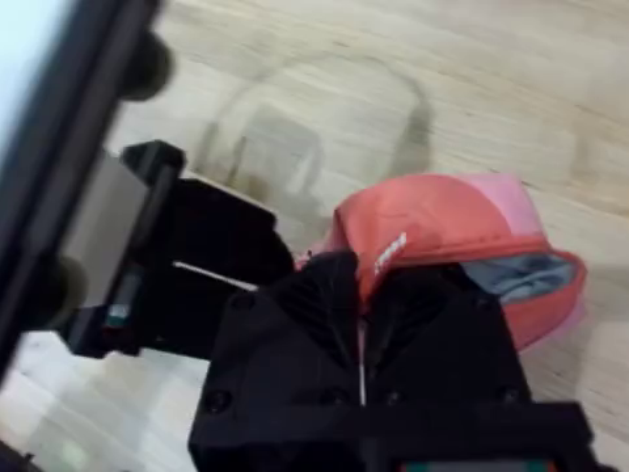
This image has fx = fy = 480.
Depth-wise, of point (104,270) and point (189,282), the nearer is point (104,270).
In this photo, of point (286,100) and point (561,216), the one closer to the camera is point (561,216).
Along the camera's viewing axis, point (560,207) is 32.3 centimeters out.
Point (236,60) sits 42.1 centimeters from the camera.
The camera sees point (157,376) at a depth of 41.3 centimeters.
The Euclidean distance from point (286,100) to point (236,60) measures 6.1 centimeters.
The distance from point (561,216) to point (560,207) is 0.7 centimeters.
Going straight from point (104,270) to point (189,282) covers 4.5 centimeters.
